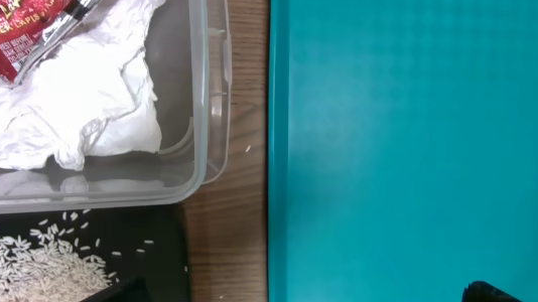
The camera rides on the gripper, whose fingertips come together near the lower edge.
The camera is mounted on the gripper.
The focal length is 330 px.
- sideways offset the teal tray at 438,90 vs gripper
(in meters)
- Right: 0.114 m.
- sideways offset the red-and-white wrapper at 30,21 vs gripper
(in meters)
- Left: 0.175 m.
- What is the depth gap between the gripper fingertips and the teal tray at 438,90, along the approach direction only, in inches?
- 8.6 in.
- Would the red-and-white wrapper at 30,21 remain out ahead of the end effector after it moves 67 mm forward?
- Yes.
